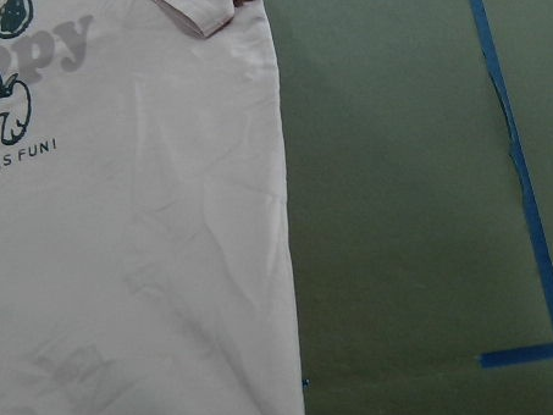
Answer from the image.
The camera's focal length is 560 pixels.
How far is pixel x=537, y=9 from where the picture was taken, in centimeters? ~43.7cm
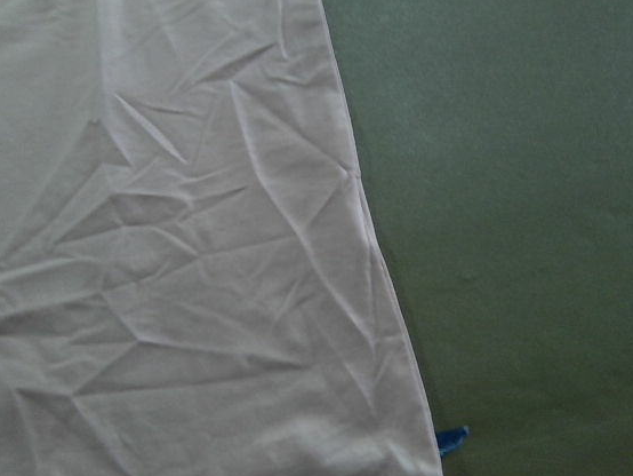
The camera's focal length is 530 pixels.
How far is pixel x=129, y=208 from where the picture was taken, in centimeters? ~23.3cm
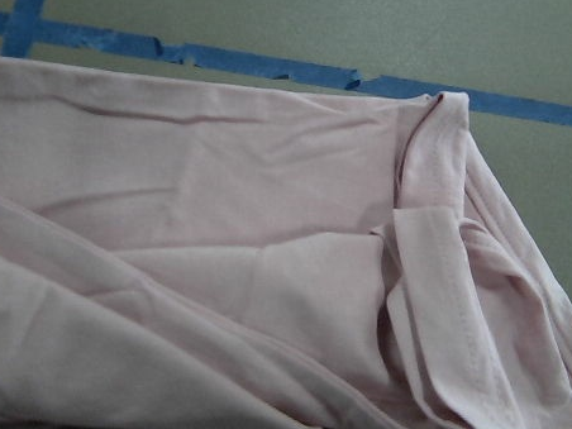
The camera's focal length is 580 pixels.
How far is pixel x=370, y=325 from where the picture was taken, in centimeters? ~18.9cm
